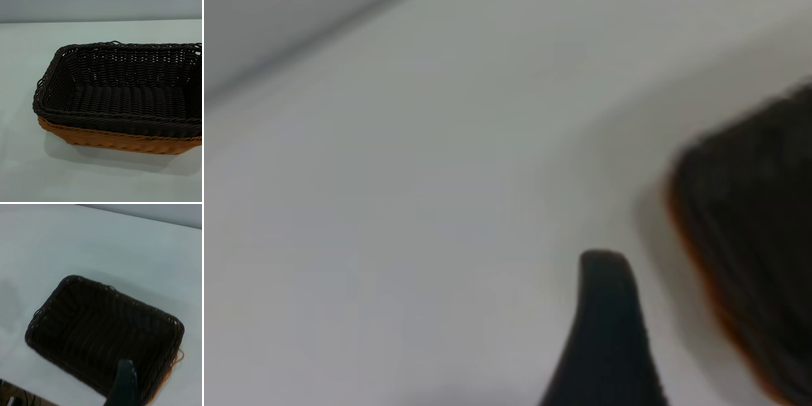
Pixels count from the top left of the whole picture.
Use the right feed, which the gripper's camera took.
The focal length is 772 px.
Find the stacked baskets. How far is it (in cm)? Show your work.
Location: (799, 247)
Endpoints: (784, 95), (784, 397)
Apparent size = 397 - 95 = 302 px
Actual size: about 21.3 cm
Distance from the camera = focal length * actual size / apparent size = 772 * 21.3 / 302 = 54.4 cm
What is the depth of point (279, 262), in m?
0.653
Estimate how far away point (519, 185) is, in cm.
67.0
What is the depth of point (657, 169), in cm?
67.1
